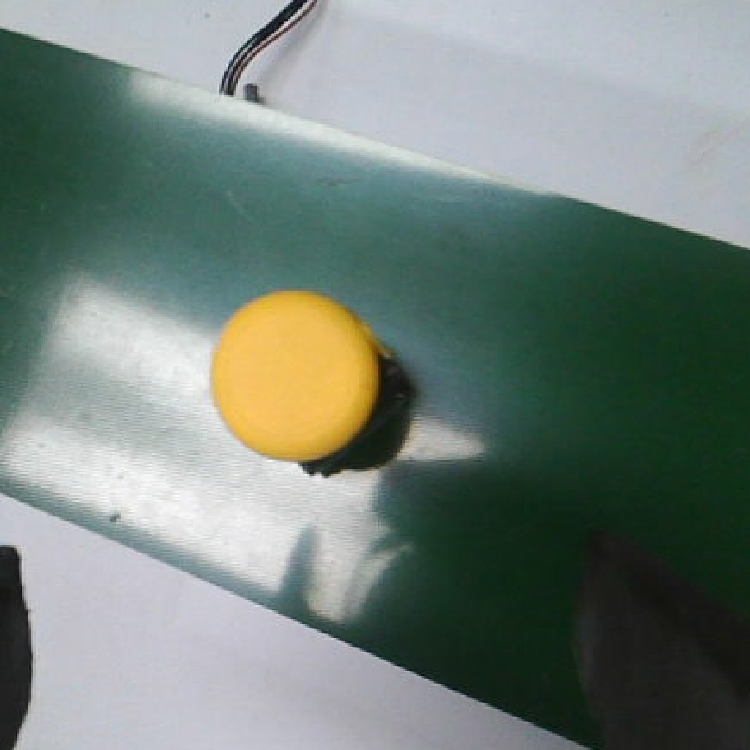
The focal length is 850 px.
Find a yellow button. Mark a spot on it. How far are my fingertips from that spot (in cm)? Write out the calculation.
Where the fingertips would meet: pixel (320, 605), depth ≈ 11.7 cm
Yellow button: pixel (297, 359), depth ≈ 13.0 cm
Forward = object depth - fingertip depth = 13.0 - 11.7 = 1.3 cm
Right of the fingertips ≈ -0.3 cm
Down from the fingertips ≈ -3.4 cm
Distance = sqrt(forward^2 + right^2 + down^2) = sqrt(1.3^2 + (-0.3)^2 + (-3.4)^2) = 3.7 cm
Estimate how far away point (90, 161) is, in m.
0.283
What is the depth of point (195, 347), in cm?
26.9
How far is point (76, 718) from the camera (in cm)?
33.4
